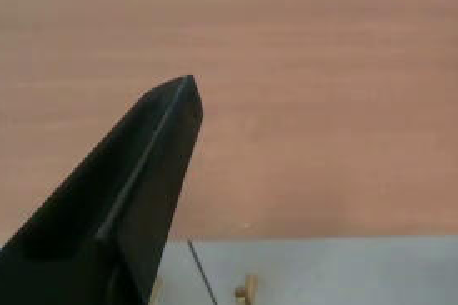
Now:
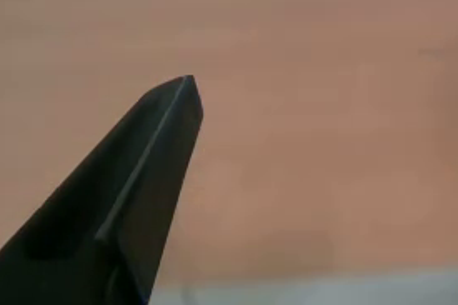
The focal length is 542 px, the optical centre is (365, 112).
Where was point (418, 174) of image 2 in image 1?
[436, 137]
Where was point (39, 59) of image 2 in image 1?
[51, 3]
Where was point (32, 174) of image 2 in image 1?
[40, 118]
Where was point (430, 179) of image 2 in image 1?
[448, 143]
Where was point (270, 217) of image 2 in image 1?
[281, 174]
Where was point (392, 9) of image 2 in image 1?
out of view
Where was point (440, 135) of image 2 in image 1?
out of view
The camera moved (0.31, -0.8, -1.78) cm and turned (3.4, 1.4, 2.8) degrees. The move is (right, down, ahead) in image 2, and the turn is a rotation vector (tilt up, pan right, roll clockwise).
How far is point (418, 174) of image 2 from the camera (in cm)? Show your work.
Match in image 1: (436, 137)
Lens distortion: small
Corrected for the turn = (436, 137) rotated by (-3.4, -1.4, -2.8) degrees = (425, 166)
Shift in y = 166 - 174 = -8 px, too small to triangulate
Estimated depth ≈ 42.4 cm
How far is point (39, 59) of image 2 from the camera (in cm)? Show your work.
Match in image 1: (51, 3)
Lens distortion: too large to triangulate
Estimated depth ≈ 57.1 cm
